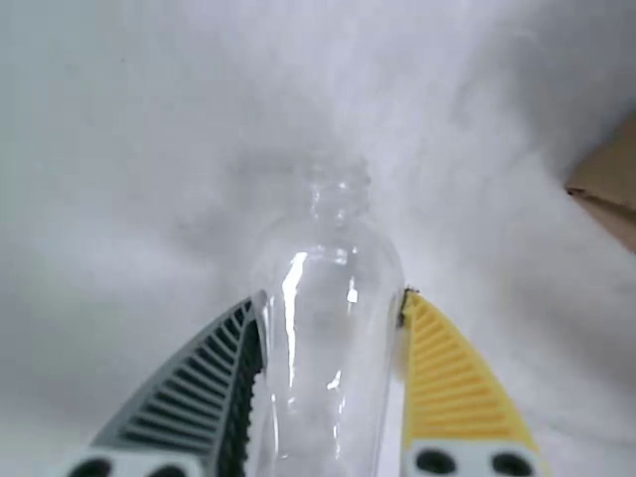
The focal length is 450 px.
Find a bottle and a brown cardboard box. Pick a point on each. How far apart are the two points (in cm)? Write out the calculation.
Bottle: pixel (330, 272), depth ≈ 12.1 cm
Brown cardboard box: pixel (601, 184), depth ≈ 11.1 cm
Gap across the image ≈ 7.0 cm
Depth gap = 12.1 − 11.1 = 1.0 cm
Total distance = √(gap across the image² + depth gap²) = √(7.0² + 1.0²) = 7.1 cm
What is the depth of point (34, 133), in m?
0.112
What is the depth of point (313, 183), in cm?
11.7
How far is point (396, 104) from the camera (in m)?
0.109
